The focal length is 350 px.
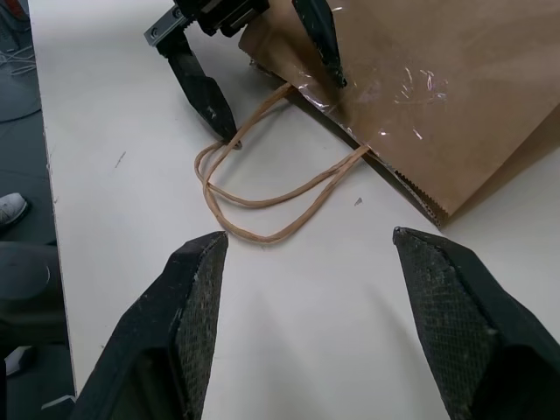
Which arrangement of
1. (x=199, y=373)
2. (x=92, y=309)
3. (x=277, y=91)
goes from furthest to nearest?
(x=277, y=91) → (x=92, y=309) → (x=199, y=373)

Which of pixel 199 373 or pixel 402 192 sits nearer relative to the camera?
pixel 199 373

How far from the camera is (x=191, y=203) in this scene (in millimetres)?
201

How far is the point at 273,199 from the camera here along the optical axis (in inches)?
7.76

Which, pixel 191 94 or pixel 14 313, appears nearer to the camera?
pixel 191 94

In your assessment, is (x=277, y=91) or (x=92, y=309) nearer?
(x=92, y=309)

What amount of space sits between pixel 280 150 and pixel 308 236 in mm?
64

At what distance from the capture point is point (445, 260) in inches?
2.89

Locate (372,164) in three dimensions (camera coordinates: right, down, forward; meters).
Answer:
(0.059, -0.028, 0.208)

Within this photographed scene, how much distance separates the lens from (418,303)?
3.39 inches

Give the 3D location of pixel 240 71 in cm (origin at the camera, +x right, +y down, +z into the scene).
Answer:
(-2.6, -10.6, 26.1)

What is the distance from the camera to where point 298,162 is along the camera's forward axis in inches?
8.39

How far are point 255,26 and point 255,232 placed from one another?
5.52 inches

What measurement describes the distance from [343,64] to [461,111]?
0.078 meters

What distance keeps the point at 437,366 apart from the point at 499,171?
6.16 inches

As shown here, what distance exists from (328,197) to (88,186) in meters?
0.146

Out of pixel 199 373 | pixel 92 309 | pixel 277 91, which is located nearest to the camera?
pixel 199 373

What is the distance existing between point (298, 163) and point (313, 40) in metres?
0.069

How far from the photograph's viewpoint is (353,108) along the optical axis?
0.702ft

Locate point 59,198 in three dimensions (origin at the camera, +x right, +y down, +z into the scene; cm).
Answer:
(-13.1, -0.8, 20.8)

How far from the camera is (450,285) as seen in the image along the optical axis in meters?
0.071

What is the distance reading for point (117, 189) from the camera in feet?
0.684

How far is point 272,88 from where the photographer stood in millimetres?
250
